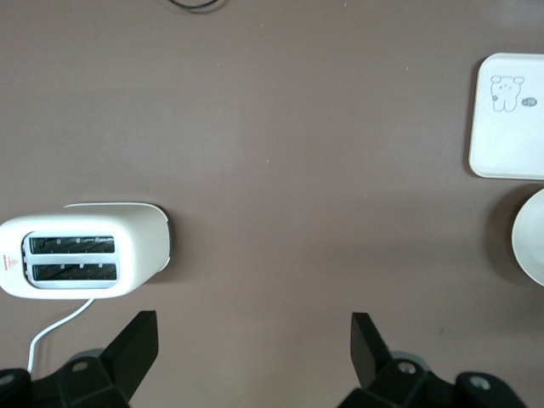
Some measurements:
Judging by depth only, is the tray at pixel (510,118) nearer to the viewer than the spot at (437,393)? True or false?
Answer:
false
